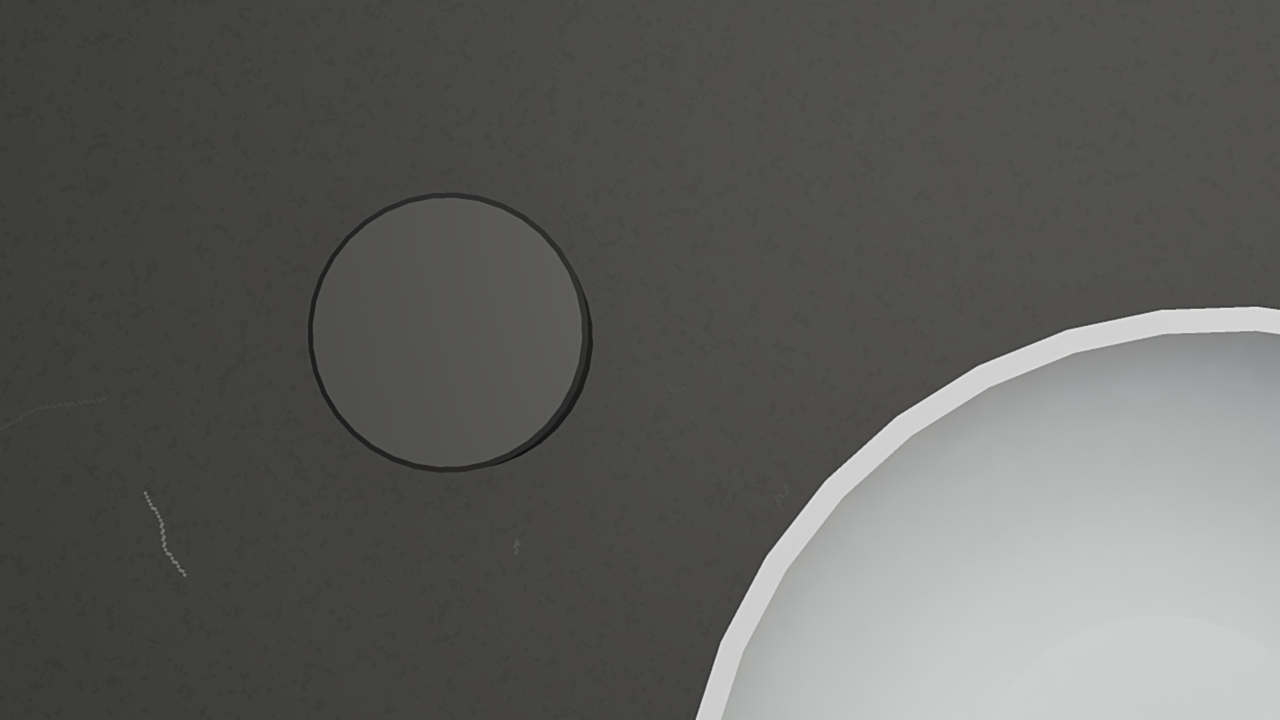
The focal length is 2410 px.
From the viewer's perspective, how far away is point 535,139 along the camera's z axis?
0.352 meters

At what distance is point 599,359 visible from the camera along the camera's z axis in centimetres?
35.1

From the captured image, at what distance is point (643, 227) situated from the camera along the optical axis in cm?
35.1

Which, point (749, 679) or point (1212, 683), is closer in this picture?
point (749, 679)

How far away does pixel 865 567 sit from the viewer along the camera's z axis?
32.8cm

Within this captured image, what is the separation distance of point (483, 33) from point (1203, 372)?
0.375ft

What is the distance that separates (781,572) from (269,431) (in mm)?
88

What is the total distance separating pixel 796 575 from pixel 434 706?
0.066 metres

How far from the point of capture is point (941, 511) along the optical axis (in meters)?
0.332

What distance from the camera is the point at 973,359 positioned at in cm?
35.1

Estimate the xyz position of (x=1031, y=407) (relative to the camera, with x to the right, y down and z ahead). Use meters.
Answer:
(0.052, 0.006, 0.321)

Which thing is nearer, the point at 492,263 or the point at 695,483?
the point at 492,263

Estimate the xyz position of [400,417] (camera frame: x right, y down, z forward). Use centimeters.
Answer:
(-3.2, 0.8, 32.4)

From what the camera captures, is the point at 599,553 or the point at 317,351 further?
the point at 599,553

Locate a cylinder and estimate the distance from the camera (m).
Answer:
(449,333), 0.324 m

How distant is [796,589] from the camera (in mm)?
316

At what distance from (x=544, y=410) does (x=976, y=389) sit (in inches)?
2.31

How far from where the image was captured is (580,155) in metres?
0.352
